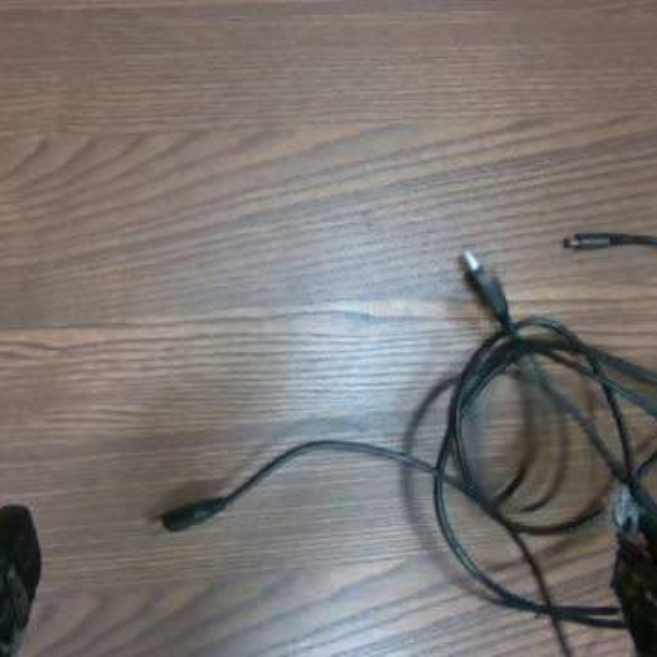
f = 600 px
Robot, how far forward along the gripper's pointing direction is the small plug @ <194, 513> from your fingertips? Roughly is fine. Approx. 198 millimetres.
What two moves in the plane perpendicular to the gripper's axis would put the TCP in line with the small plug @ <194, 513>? Move 82 millimetres left and 181 millimetres down.
